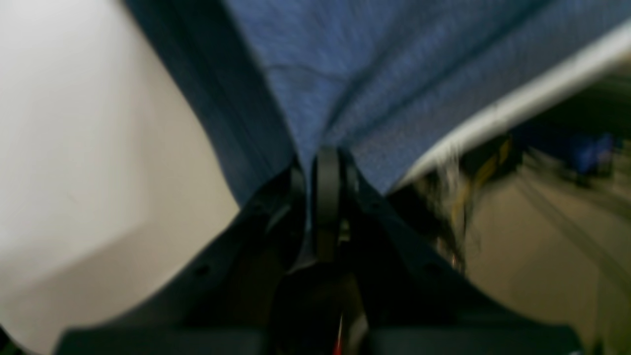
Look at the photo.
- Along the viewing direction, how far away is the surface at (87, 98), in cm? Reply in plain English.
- The estimated depth of the surface at (87, 98) from the camera is 17.7 cm.
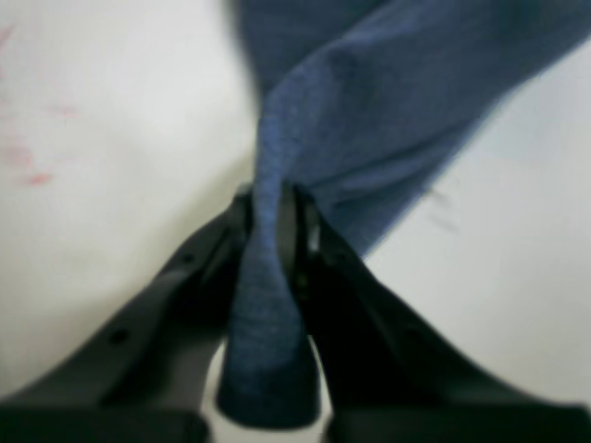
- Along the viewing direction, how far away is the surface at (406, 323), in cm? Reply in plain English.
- The estimated depth of the surface at (406, 323) from the camera is 6.7 cm.
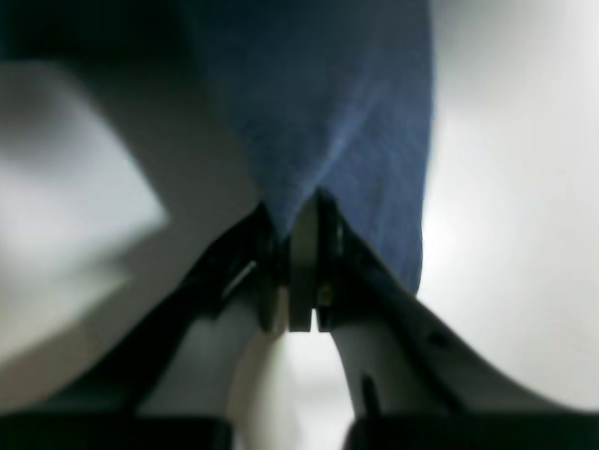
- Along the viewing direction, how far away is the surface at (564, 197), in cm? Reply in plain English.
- The estimated depth of the surface at (564, 197) from the camera is 16.1 cm.
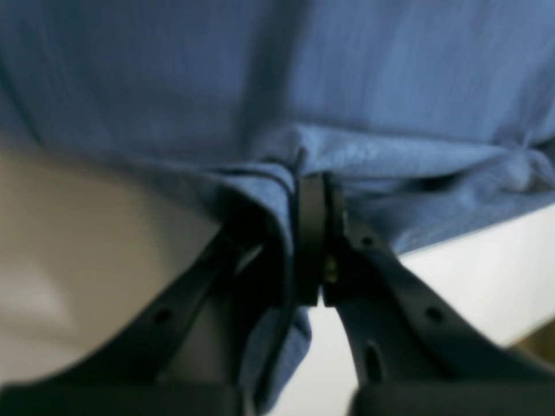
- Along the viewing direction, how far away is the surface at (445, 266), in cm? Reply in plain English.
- The estimated depth of the surface at (445, 266) from the camera is 22.3 cm.
